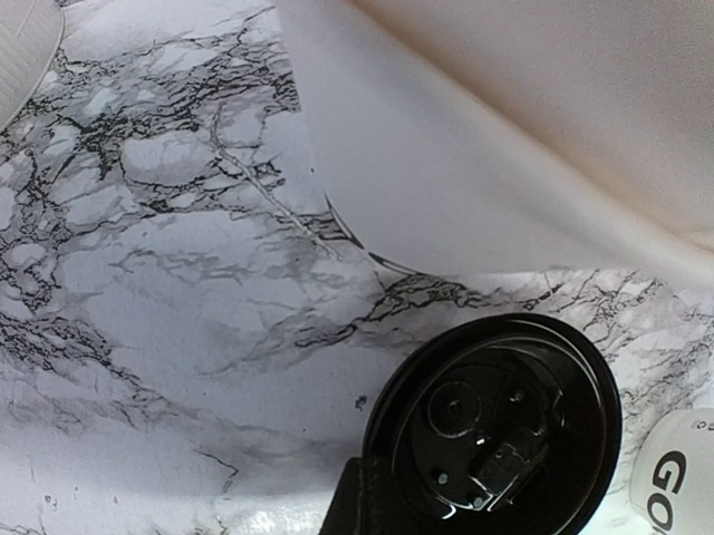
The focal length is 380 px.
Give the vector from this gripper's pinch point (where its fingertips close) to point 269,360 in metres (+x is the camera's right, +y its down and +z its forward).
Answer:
(-0.032, -0.024, 0.028)

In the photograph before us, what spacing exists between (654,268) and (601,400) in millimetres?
86

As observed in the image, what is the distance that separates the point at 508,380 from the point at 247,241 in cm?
9.9

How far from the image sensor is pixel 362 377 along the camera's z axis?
0.124 metres

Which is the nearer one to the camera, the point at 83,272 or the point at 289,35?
the point at 83,272

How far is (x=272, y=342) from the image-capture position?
12.2 centimetres

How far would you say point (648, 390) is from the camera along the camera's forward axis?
13.7 centimetres

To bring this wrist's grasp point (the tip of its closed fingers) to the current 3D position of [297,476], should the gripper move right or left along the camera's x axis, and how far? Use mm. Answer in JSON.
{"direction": "left", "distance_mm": 24}

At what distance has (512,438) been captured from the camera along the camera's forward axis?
109mm

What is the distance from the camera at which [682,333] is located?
143 mm

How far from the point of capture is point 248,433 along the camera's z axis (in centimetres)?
11.7

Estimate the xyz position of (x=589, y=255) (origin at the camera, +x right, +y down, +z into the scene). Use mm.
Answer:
(95, -8, 140)

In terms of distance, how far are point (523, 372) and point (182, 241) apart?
0.125m

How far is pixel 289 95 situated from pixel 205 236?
2.47 inches

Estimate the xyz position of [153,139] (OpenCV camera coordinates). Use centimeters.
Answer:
(-8.2, -5.3, 12.5)

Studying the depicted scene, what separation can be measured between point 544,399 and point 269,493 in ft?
0.331

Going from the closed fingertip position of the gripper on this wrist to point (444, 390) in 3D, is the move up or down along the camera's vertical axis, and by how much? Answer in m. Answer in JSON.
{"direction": "up", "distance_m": 0.018}

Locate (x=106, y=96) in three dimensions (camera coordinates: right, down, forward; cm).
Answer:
(-11.1, -7.7, 12.4)

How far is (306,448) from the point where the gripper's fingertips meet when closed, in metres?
0.034

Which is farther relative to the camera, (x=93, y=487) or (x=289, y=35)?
(x=289, y=35)

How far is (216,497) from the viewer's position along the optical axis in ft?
0.370

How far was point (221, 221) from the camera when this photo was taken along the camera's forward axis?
125mm

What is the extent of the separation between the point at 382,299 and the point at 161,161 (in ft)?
0.320

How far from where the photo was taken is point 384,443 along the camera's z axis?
9.9 cm

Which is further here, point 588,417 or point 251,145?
point 251,145
